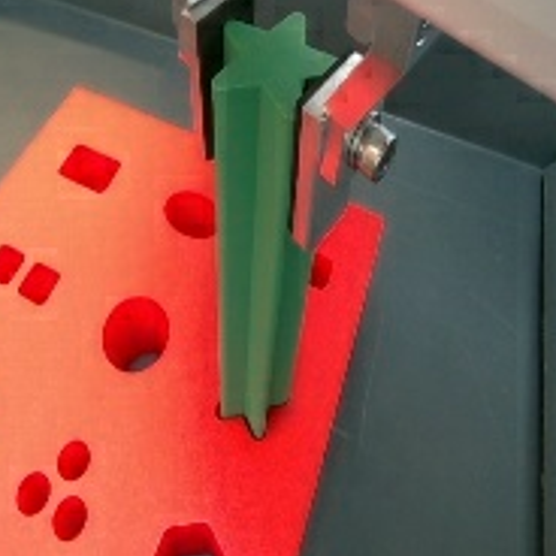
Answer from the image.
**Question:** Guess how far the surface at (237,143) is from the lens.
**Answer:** roughly 13.2cm

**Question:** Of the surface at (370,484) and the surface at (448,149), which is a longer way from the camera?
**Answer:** the surface at (448,149)

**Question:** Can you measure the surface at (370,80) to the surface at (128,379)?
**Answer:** roughly 17.7cm

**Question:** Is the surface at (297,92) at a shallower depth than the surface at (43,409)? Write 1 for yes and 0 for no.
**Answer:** 1

